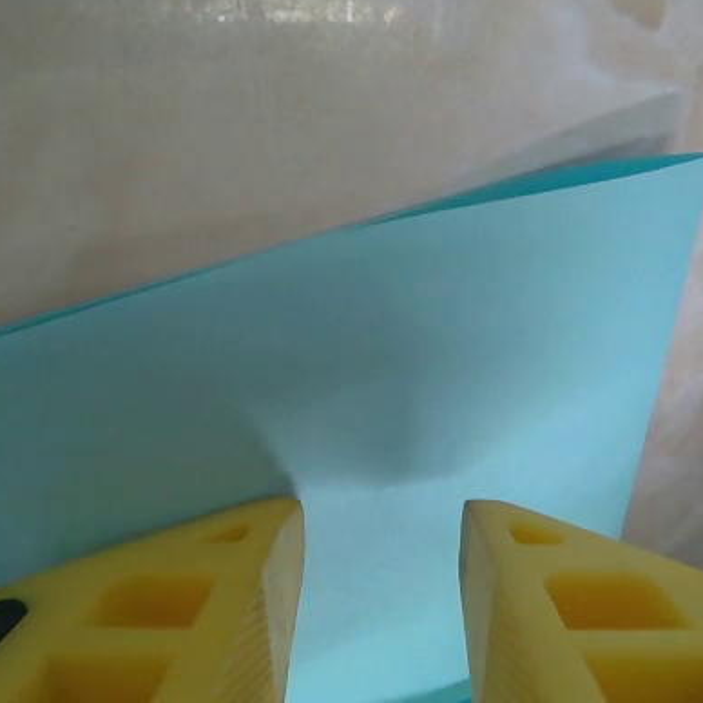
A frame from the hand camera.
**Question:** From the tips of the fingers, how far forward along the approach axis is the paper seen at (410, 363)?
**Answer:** 0.008m.

